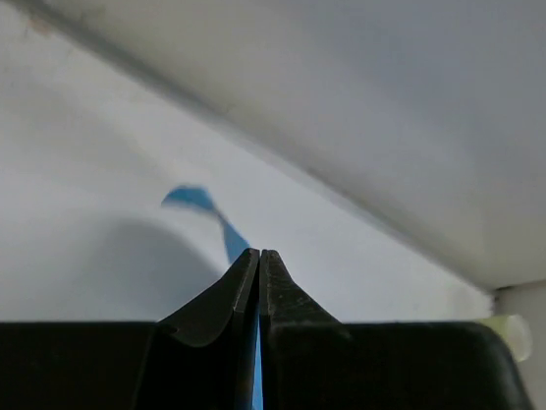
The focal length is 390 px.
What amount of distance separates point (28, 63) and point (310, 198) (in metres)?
0.459

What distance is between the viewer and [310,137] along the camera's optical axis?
2.126ft

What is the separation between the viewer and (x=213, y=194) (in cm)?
58.1

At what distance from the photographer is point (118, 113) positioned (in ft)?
1.768

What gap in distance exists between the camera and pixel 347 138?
630 millimetres

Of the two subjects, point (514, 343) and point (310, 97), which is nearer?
point (310, 97)

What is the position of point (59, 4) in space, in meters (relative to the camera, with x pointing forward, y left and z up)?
(0.539, 0.299, 0.280)

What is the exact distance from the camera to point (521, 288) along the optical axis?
918mm

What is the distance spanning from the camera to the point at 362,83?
53.1cm

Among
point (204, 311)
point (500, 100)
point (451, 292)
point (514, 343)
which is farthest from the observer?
point (451, 292)

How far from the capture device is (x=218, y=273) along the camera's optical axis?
54.6 cm

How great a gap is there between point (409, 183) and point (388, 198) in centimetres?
6.4

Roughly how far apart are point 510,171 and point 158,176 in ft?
1.776

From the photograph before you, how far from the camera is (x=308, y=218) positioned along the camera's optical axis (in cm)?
66.7

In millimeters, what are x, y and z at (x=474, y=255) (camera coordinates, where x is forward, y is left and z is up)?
(852, -452, -112)

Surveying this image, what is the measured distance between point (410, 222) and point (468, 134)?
0.274 metres

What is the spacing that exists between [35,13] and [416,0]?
0.489m

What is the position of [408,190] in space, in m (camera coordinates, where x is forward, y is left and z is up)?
(0.709, -0.250, 0.027)

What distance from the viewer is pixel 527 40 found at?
0.427 m

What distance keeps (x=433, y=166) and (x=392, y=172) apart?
6.9 centimetres

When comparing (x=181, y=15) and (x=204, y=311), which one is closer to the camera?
(x=204, y=311)

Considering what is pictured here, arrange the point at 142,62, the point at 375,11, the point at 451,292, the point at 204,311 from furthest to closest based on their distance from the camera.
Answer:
the point at 451,292, the point at 142,62, the point at 375,11, the point at 204,311

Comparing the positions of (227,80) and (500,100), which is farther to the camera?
(227,80)
